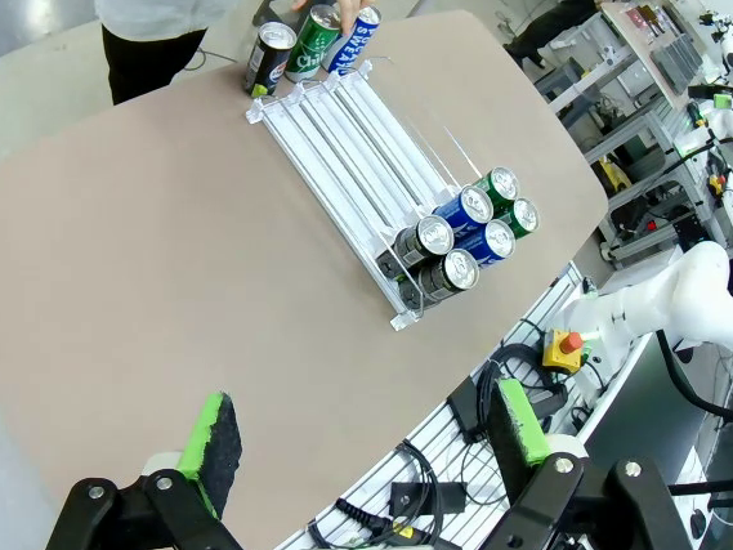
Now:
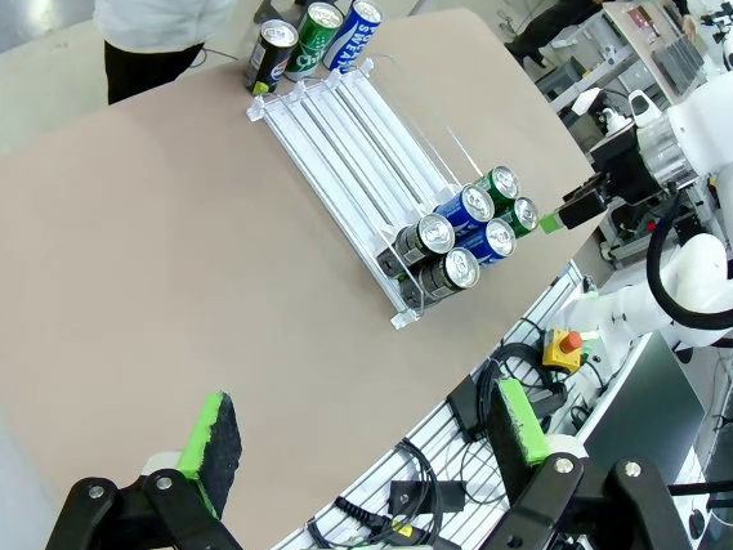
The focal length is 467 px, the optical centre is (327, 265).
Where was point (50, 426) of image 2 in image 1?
[51, 429]
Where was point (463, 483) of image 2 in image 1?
[463, 484]
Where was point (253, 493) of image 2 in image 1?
[253, 495]
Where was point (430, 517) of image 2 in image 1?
[431, 518]
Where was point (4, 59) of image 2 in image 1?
[3, 63]
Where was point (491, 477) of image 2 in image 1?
[492, 478]
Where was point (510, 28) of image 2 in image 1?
[509, 29]
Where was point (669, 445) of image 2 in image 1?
[669, 444]
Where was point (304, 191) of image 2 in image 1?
[303, 193]
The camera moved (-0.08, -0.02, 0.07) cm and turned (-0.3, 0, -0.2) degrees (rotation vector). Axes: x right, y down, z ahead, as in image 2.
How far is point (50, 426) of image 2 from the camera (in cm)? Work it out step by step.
Match in image 1: (51, 429)
Lens distortion: too large to triangulate
Depth by eye ≈ 43.7 cm
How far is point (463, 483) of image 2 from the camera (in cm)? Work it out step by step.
Match in image 1: (463, 484)
Lens distortion: too large to triangulate
Depth by eye ≈ 75.6 cm
